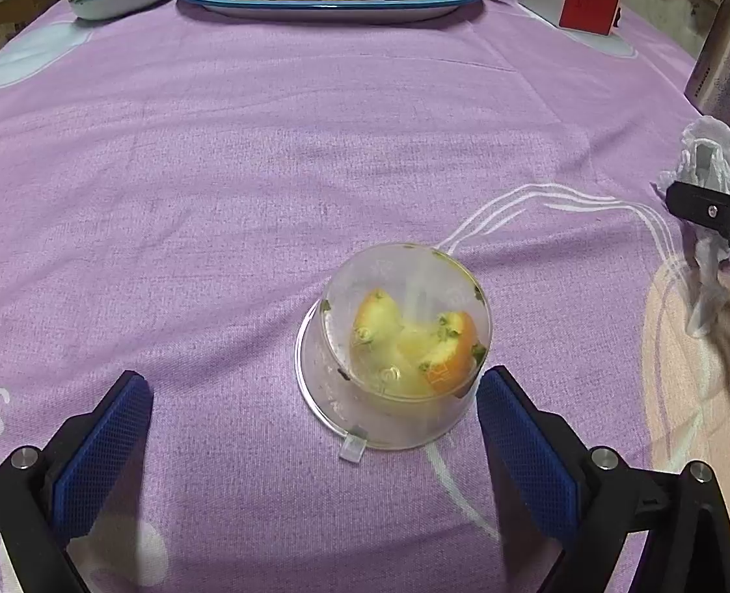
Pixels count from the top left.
Between point <641, 405> and the blue-rimmed tray at <332, 8>, the object deeper in the scene is the blue-rimmed tray at <332, 8>.
Of point <504, 281> and point <473, 491>, the one nearer the lens is point <473, 491>.
Point <82, 273> appears at a camera distance of 12.6 centimeters.
Measured point to point, point <256, 149> and point <322, 43> are 12.5 centimeters apart.
